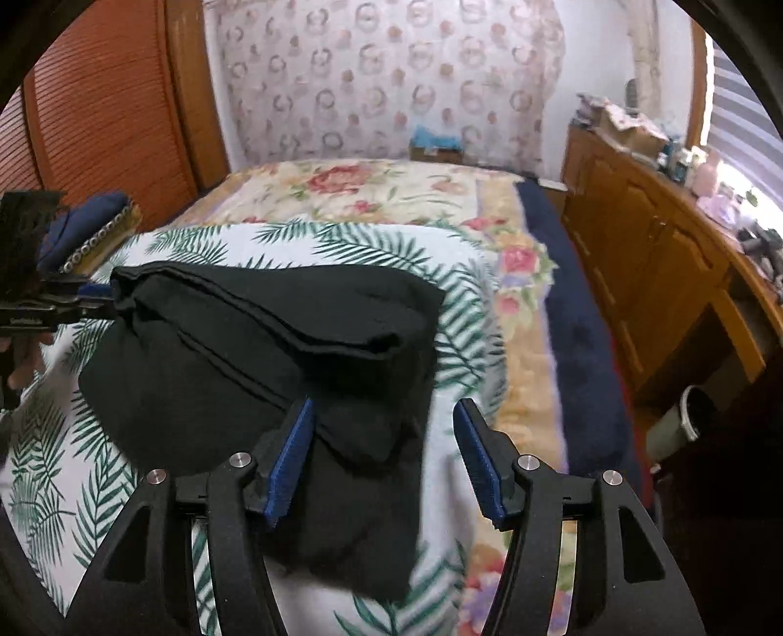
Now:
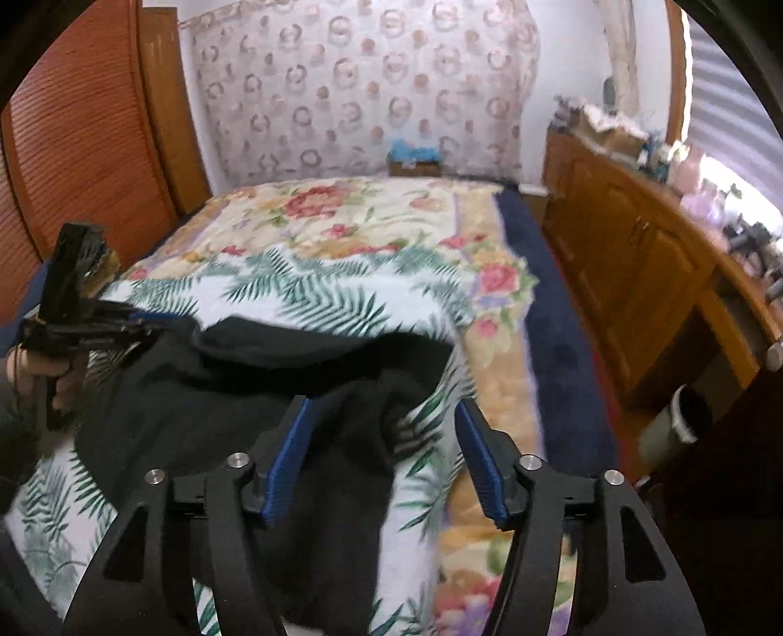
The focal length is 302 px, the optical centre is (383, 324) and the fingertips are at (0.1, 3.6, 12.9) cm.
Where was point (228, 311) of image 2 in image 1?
[261, 250]
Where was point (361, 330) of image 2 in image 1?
[402, 267]
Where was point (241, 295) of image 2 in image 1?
[275, 237]
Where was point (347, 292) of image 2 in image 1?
[386, 236]
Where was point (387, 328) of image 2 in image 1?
[426, 268]
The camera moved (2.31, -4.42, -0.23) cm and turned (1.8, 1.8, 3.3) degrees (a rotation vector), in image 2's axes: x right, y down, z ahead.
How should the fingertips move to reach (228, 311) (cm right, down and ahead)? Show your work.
Match in image 1: (261, 250)
Lens distortion: too large to triangulate
Depth ≈ 27.9 cm
Right of the camera ≈ -15.8 cm
Down from the camera ≈ -1.3 cm
From the fingertips = (right, down, depth) - fingertips = (-15.8, -1.3, 27.9) - (0.1, 3.6, 12.9) = (-15.9, -4.9, 15.0) cm
Between the fingers? no
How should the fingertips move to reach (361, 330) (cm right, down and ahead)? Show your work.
Match in image 1: (402, 267)
Lens distortion: small
Without the rotation = (402, 267) rotated by (-1.8, -1.8, -3.3) degrees = (389, 276)
Shift in y = 276 - 330 = -54 px
Pixels from centre = 276 - 324 = -48 px
Depth = (focal length · move down - pixels from centre · move ahead) / shift = (302 · (-4.42) - (-48) · (-0.23)) / (-54) = (-1334.84 - 11.04) / (-54) = -1345.88 / (-54) = 24.9 cm
Right of the camera = (x - centre x) · depth / focal length = (361 - 383) · 24.9 / 302 = -1.8 cm
Down from the camera = (y - centre y) · depth / focal length = (330 - 324) · 24.9 / 302 = 0.5 cm
From the fingertips = (right, down, depth) - fingertips = (-1.8, 0.5, 24.9) - (0.1, 3.6, 12.9) = (-1.9, -3.1, 12.0) cm
Between the fingers? no
